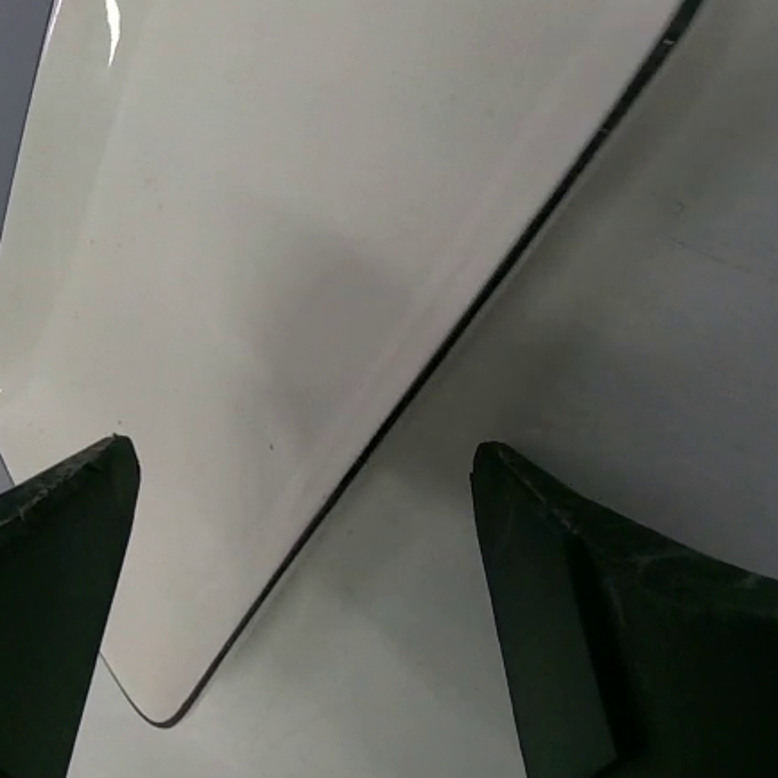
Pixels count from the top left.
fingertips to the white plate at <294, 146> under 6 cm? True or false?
false

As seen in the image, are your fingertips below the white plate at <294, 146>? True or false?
true

